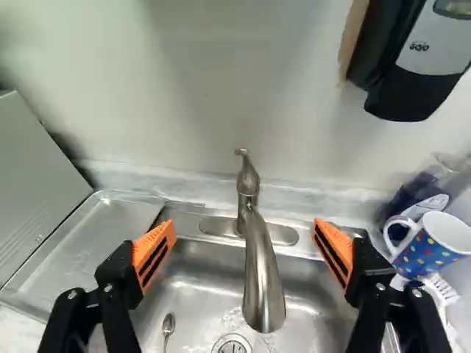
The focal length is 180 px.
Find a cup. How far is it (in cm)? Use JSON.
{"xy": [437, 240], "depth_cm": 28.9}
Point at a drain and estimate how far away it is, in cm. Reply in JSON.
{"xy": [232, 342], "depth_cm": 46.9}
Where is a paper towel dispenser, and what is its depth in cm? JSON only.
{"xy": [411, 56], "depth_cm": 18.6}
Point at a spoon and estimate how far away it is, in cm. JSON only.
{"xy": [169, 320], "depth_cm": 49.0}
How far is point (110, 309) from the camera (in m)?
0.092
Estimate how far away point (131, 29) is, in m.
0.292
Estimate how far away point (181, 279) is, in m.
0.548
